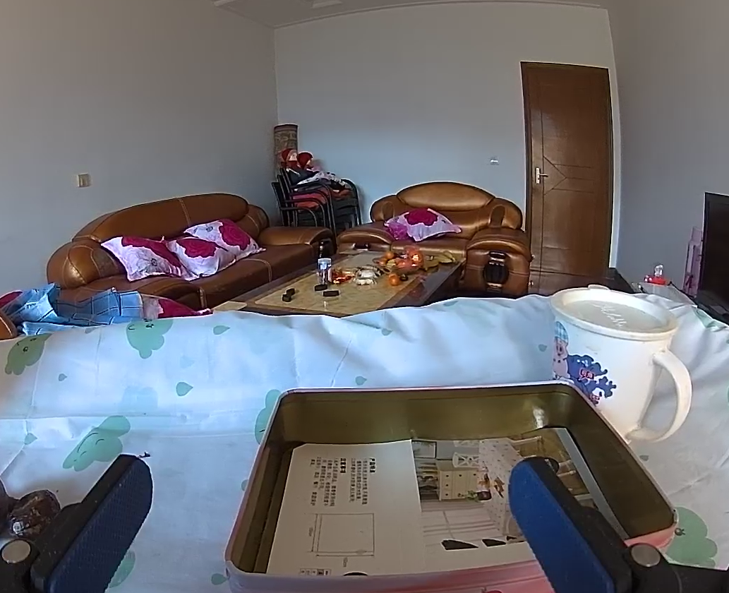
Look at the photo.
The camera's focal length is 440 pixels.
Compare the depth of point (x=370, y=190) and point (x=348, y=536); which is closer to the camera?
point (x=348, y=536)
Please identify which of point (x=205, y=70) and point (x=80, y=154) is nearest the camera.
point (x=80, y=154)
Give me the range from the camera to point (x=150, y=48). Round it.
2.8 meters
